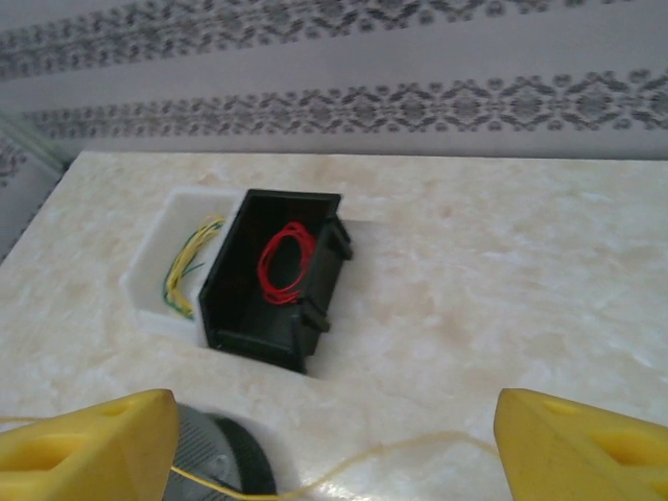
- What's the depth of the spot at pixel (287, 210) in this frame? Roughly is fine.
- 48 centimetres
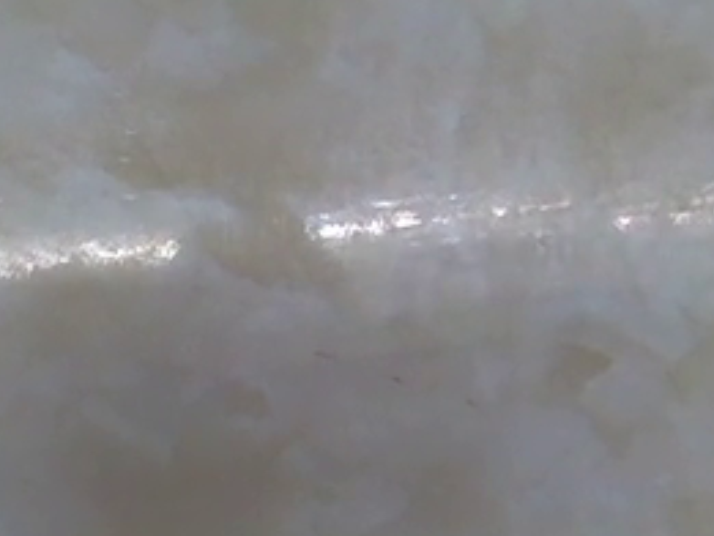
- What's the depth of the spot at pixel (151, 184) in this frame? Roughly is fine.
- 21 centimetres
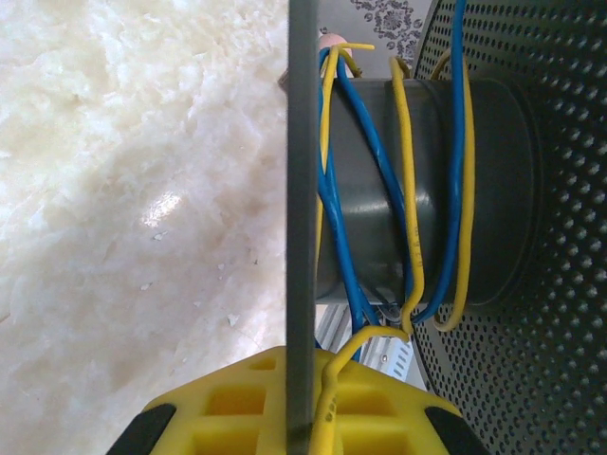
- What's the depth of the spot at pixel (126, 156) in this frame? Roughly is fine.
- 38 centimetres
